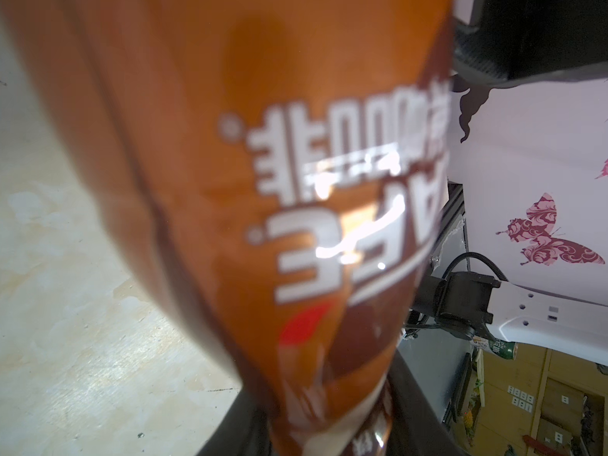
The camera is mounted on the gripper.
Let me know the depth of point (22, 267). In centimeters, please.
17.0cm
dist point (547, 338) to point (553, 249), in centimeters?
38.1cm
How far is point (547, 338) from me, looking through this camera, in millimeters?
278mm
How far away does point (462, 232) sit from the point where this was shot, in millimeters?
632mm
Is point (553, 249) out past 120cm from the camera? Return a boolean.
False
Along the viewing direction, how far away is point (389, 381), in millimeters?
65mm
